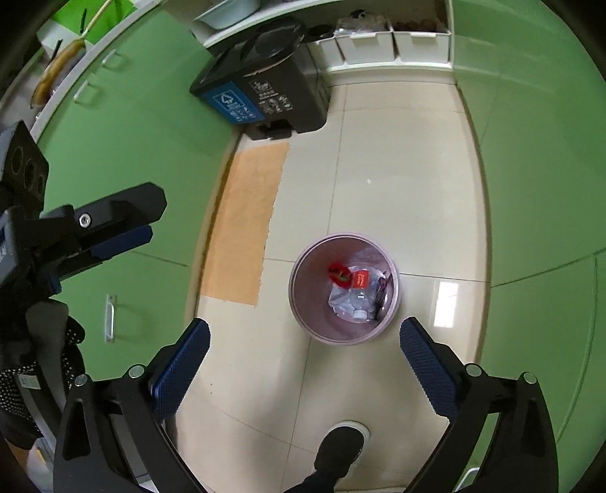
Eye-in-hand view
The camera is separated from the spot at (186, 149) by 68 centimetres.
From the lens, the spot at (341, 187) is about 69 centimetres away.
The distance from the spot at (258, 152) to the spot at (186, 149) is 29 centimetres.
Between the spot at (190, 108) and the spot at (151, 411), the one that lies farther from the camera is the spot at (190, 108).
